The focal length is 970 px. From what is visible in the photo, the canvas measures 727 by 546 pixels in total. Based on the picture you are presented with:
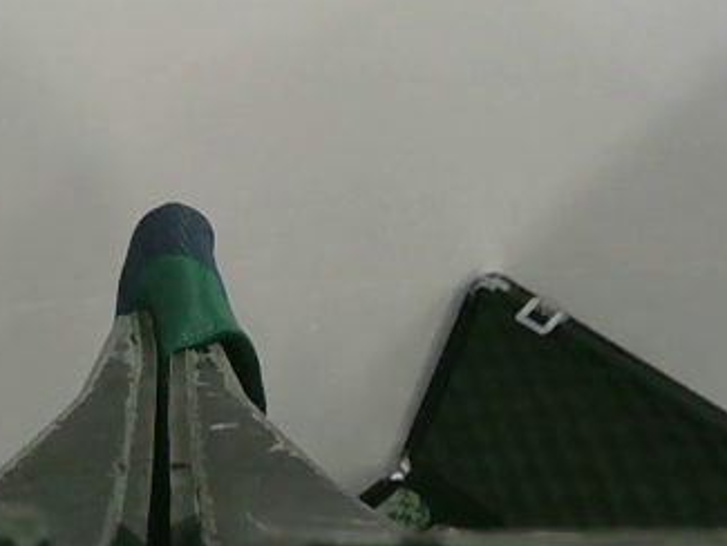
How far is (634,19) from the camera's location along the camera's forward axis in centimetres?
68.0

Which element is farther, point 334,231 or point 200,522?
point 334,231

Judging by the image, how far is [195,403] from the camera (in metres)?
0.103

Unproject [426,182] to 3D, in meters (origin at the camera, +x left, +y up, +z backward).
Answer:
(-0.041, 0.065, -0.703)

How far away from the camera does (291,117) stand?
0.624 m

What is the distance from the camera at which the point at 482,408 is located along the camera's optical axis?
0.805 m

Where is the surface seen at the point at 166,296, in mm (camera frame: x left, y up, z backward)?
(29, -3, -140)

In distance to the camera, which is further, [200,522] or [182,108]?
[182,108]

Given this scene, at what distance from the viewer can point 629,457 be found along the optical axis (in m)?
0.744

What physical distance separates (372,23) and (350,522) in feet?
1.823

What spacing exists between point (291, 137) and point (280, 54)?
6.2 centimetres

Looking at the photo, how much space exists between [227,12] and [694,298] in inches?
20.58

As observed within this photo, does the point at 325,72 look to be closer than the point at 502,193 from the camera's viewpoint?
Yes

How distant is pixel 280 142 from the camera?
2.081 feet

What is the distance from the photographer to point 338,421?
834 mm

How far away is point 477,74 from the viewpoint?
66.1cm

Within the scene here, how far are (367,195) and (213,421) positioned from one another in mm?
596
